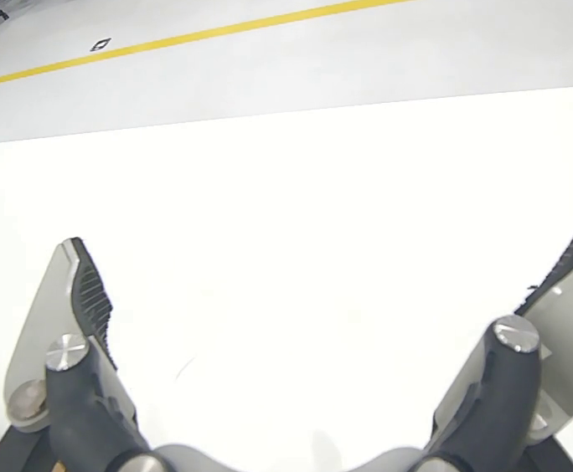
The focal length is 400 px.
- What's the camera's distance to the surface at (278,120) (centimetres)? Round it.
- 46 cm
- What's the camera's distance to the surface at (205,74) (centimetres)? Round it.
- 186 cm
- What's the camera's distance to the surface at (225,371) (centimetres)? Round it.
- 32 cm
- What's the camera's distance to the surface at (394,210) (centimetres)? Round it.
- 35 cm
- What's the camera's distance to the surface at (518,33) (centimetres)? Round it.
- 132 cm
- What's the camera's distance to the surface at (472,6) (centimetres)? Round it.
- 150 cm
